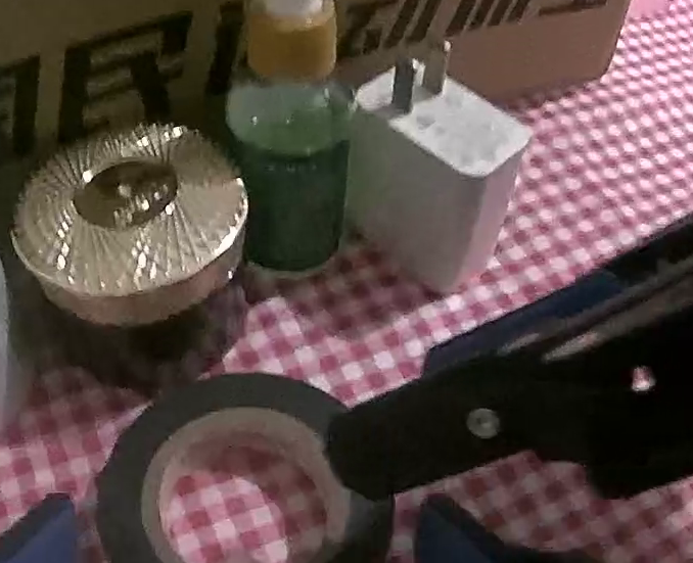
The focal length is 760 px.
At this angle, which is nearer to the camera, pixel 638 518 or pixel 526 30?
pixel 638 518

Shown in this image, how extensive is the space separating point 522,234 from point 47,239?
144mm

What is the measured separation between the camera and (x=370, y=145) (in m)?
0.202

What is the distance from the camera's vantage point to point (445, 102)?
0.655 ft

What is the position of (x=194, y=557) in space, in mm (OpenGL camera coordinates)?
(-34, -63, -165)

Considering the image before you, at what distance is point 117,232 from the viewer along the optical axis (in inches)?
6.59

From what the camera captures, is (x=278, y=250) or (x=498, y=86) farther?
(x=498, y=86)

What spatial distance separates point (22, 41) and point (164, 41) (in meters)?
0.036

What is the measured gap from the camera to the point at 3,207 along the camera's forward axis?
7.63 inches

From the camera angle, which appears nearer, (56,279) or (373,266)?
(56,279)

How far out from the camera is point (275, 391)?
6.79 inches

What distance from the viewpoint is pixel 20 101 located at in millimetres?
173

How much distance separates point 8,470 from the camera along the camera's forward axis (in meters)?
0.174

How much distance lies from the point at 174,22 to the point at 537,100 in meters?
0.155

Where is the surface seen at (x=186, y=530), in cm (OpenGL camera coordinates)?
(-3.7, -5.8, -16.9)

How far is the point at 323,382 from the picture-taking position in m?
0.198

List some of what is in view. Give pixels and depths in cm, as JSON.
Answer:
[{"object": "gold-lidded jar", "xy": [133, 226], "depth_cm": 16.9}, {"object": "black tape roll", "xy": [245, 517], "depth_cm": 17.2}, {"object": "pink checked cloth", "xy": [653, 128], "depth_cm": 28.1}, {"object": "white charger", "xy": [440, 170], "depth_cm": 18.9}, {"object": "green dropper bottle", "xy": [291, 124], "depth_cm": 17.7}]

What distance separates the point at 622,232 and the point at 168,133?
148mm
